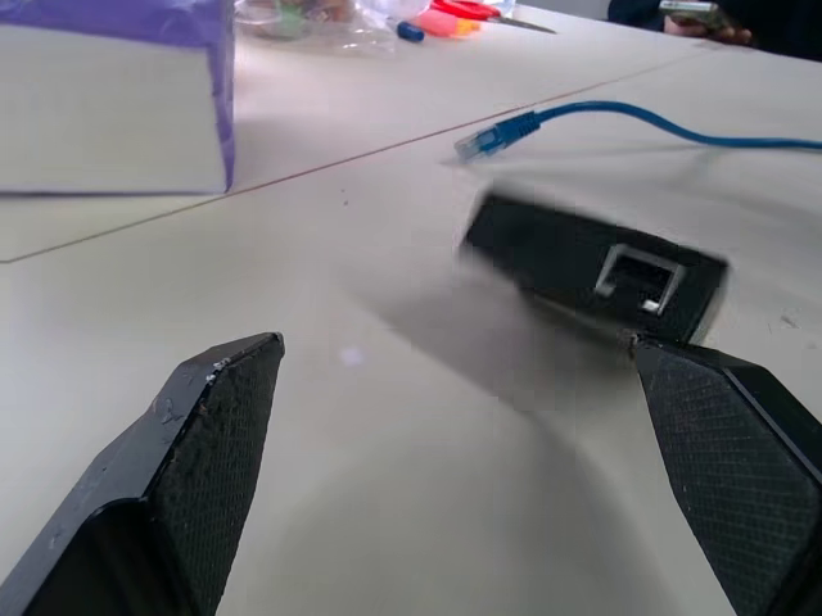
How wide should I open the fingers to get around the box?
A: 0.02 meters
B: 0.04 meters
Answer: A: 0.02 meters
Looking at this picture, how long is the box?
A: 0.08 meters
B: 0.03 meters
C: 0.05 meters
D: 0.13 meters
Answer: C: 0.05 meters
